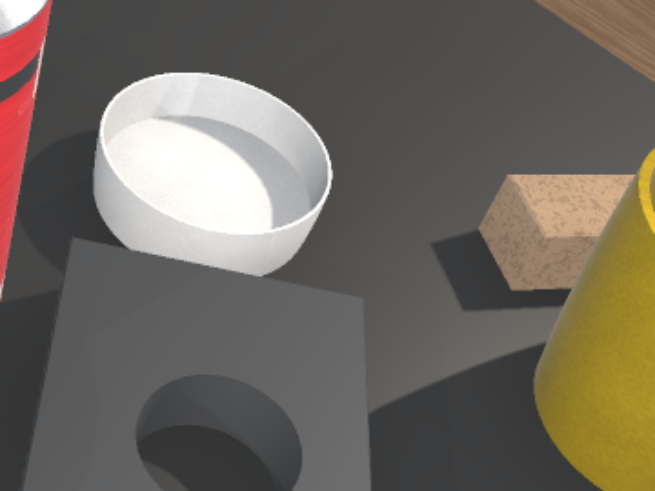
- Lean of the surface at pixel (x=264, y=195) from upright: 90°
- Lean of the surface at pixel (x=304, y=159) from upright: 4°
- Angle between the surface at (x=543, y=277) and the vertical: 0°
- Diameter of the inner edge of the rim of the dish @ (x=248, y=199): 7 cm
